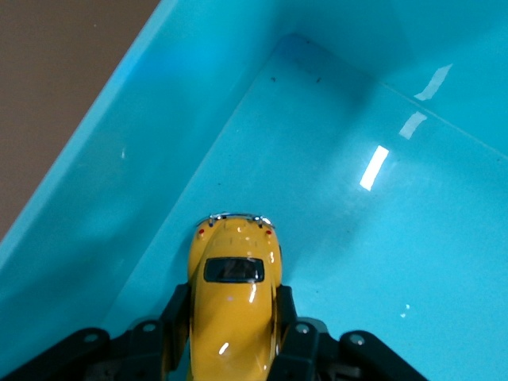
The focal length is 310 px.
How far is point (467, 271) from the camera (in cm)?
18.0
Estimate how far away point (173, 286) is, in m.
0.182
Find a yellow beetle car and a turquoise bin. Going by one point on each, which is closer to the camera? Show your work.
Yellow beetle car: pixel (235, 266), depth ≈ 13.5 cm
Turquoise bin: pixel (344, 119), depth ≈ 18.6 cm
Compare the depths: 13.5 < 18.6
Answer: yellow beetle car
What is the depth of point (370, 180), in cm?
18.4
